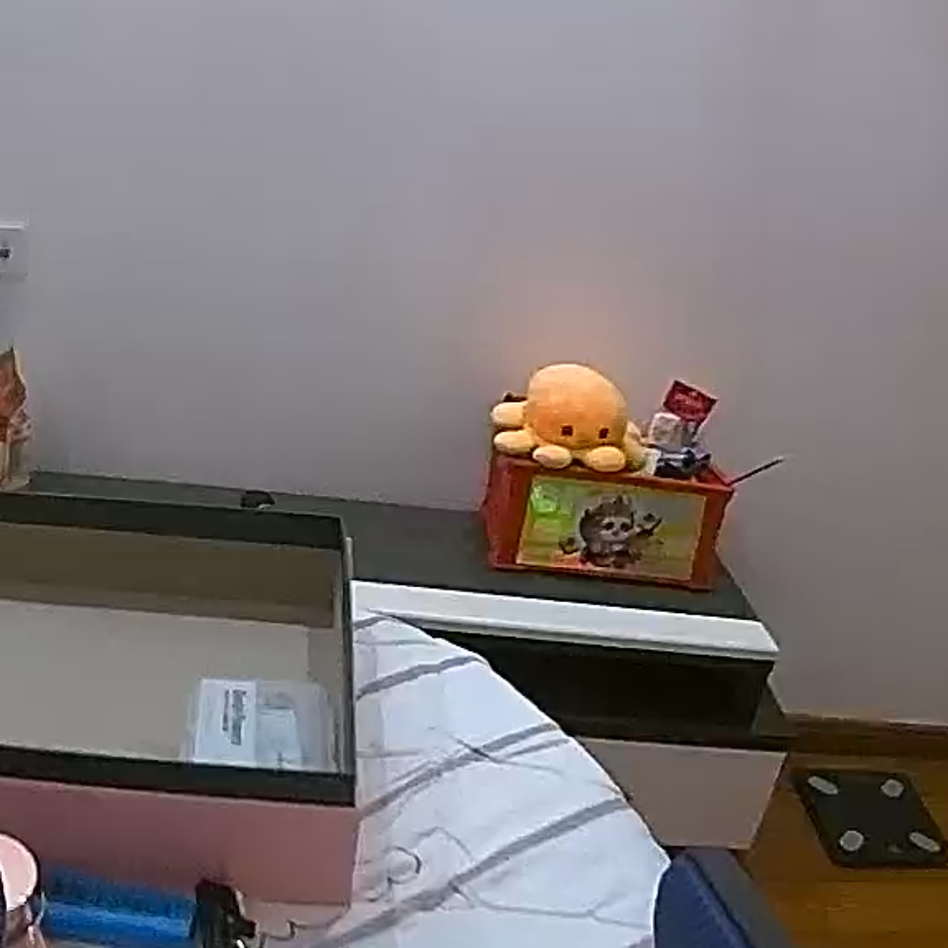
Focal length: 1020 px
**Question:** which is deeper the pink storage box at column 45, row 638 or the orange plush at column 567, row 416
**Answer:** orange plush

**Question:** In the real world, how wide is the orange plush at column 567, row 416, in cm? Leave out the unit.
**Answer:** 18.5

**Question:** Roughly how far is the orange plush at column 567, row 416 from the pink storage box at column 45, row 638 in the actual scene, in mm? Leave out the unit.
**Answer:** 950

